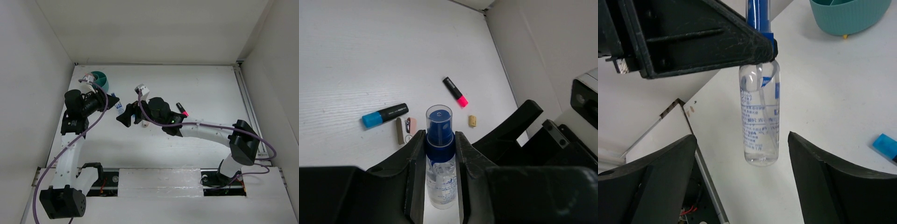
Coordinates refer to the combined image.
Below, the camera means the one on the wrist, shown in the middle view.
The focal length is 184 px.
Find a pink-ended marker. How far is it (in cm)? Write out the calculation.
Position in the image: (455, 91)
Edges: (444, 79), (465, 105)
Span in pixels = sqrt((465 - 444)^2 + (105 - 79)^2) = 33 px
Real span: about 10.5 cm
Depth = focal length * real span / span in pixels = 184 * 10.5 / 33 = 58.5 cm
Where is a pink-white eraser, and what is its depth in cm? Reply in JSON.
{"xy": [411, 126], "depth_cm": 40.4}
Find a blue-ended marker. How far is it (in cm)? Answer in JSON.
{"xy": [385, 115], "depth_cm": 37.6}
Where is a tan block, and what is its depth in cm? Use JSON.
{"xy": [472, 120], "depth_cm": 57.1}
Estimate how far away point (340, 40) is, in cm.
37.1
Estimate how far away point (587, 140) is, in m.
0.17
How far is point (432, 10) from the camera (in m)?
0.60
